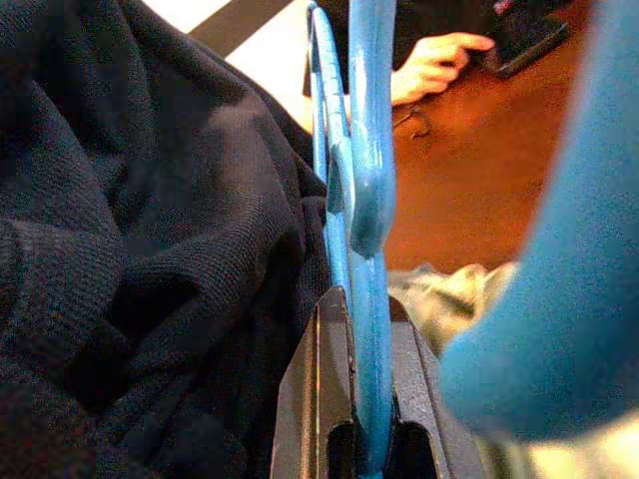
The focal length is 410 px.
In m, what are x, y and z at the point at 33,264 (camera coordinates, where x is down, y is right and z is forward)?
(0.005, -0.049, 0.069)

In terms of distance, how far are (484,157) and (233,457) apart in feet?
1.18

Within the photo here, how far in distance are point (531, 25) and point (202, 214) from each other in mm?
576

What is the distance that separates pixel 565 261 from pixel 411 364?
0.03m

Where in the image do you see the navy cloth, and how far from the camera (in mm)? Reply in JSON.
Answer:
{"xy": [151, 249], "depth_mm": 91}

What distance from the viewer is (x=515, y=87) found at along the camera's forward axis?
1.481ft

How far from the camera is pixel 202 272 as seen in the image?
4.10 inches

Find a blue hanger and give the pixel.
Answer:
(365, 199)

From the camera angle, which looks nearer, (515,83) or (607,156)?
(607,156)

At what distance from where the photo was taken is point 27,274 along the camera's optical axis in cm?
6.7

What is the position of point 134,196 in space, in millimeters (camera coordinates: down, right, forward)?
(-9, -47, 102)

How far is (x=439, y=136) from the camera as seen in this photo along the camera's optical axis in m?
0.48

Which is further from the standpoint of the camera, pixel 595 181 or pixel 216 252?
pixel 216 252

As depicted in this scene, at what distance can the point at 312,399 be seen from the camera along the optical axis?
6.5 centimetres

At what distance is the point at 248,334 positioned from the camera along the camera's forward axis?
10.0 cm

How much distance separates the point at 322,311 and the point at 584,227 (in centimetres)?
5.1

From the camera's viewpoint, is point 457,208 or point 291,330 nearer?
point 291,330

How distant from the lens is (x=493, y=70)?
493mm

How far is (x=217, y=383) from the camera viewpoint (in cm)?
9.6
